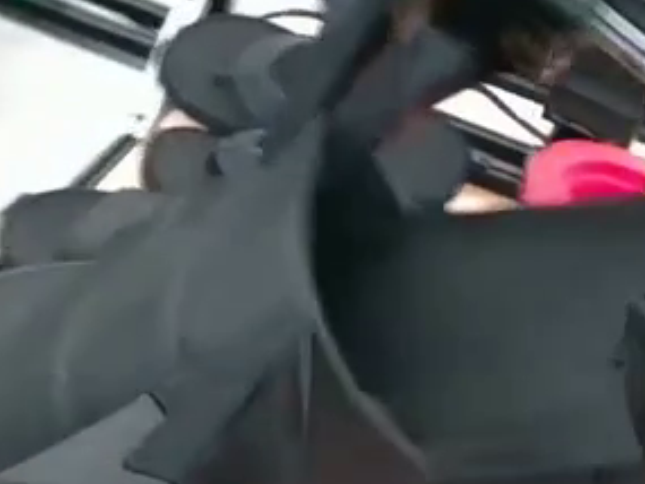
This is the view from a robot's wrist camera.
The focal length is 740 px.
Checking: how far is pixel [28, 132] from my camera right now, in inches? Roughly 73.3 in from the viewpoint.
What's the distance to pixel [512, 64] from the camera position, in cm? Its depth is about 17.8 cm.
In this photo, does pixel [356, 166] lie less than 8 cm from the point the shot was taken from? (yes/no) no
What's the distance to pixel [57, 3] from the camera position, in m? Estimated at 0.752 m.
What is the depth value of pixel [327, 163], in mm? Looks like 187 mm.
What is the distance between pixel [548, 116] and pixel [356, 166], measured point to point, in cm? I get 47.4 cm.
